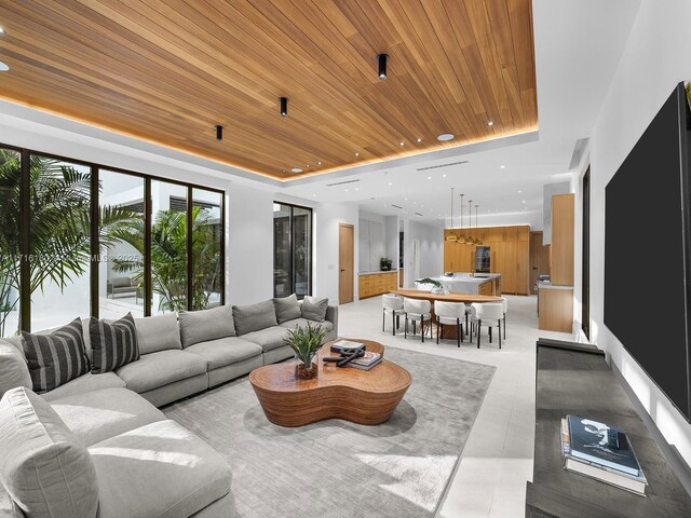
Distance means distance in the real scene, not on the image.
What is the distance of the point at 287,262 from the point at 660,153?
7.56 m

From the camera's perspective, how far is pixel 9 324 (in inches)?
149

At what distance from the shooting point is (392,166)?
5379 mm

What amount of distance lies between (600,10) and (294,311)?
4.50 meters

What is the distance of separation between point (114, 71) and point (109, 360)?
2.54 meters

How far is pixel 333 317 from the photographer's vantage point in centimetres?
522

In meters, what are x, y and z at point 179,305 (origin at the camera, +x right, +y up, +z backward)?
(-2.85, -0.81, -5.63)

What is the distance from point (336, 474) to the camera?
7.14ft

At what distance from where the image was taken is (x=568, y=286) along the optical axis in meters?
6.01

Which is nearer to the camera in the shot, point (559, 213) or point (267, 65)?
point (267, 65)

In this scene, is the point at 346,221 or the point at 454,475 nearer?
the point at 454,475

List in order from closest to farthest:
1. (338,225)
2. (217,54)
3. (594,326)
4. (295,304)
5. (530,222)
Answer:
(217,54) < (594,326) < (295,304) < (338,225) < (530,222)

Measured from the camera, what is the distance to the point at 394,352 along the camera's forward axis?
492 cm

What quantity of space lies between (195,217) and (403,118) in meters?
4.10

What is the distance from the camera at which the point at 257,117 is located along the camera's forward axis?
12.4ft

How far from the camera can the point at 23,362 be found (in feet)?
7.61

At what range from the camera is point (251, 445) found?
2.53m

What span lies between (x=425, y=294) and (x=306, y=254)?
12.1 ft

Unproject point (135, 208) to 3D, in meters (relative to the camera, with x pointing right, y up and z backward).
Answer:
(-3.26, 0.78, -5.07)

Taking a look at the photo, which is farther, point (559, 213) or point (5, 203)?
point (559, 213)

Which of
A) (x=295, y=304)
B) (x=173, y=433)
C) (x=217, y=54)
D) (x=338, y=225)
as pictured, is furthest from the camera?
(x=338, y=225)

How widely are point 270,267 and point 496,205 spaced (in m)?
7.21

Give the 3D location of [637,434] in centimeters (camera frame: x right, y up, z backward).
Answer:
(132, -79, -148)
